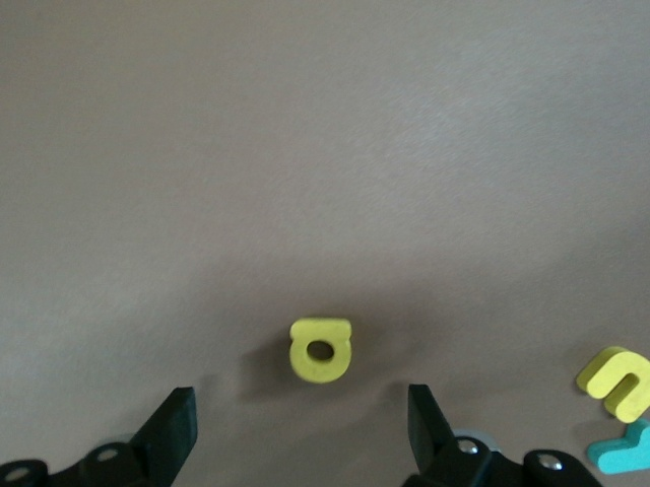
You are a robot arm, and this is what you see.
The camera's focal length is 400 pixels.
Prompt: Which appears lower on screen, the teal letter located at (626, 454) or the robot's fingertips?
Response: the teal letter located at (626, 454)

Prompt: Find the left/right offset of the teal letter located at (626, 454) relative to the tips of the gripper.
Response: 13 cm to the right

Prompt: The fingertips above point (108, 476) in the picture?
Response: yes

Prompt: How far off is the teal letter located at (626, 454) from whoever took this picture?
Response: 15 cm

